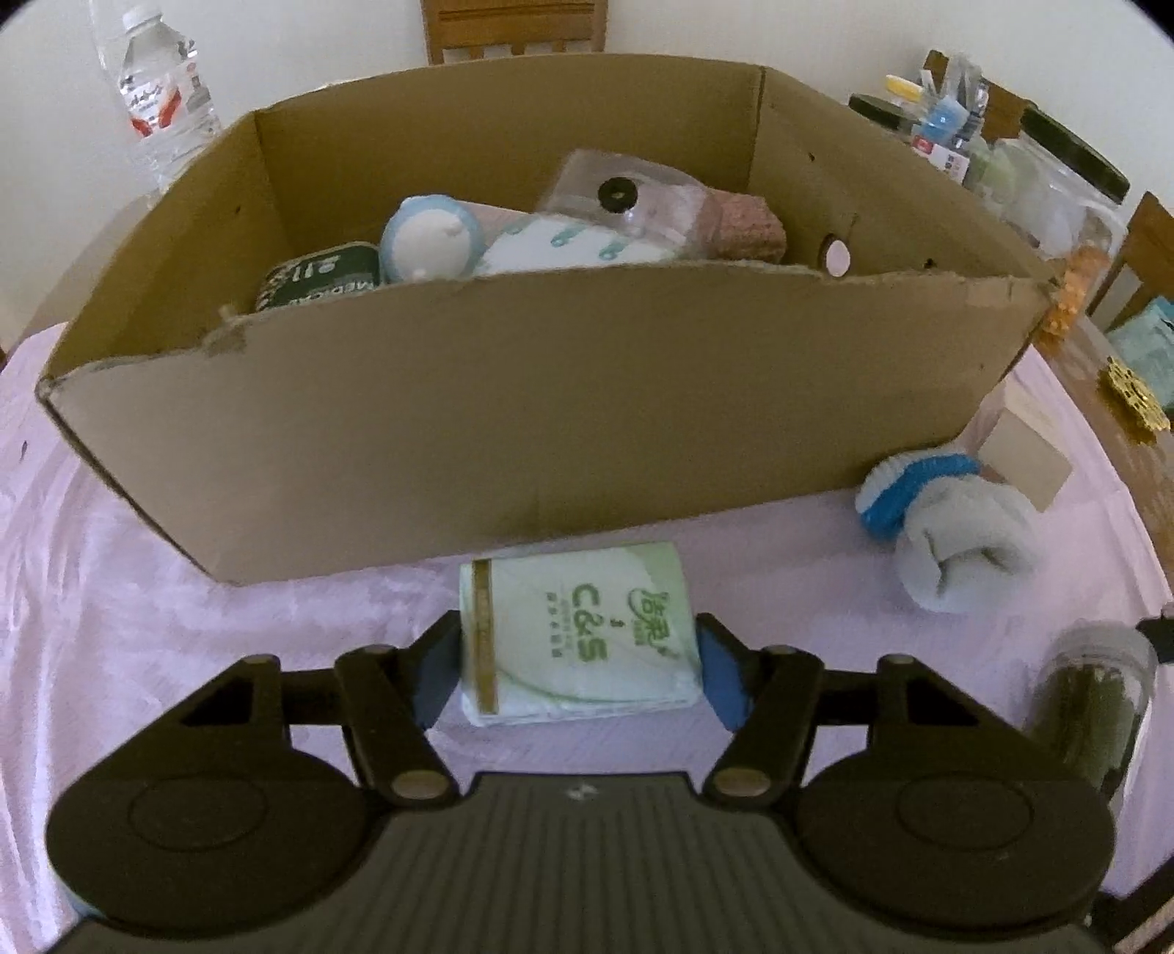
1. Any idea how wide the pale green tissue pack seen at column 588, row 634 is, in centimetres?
around 5.9 centimetres
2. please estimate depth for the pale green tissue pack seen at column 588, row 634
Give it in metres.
around 0.135 metres
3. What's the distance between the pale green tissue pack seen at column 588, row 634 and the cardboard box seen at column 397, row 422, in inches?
around 2.7 inches
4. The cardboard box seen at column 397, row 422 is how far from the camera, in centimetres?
around 11.1 centimetres
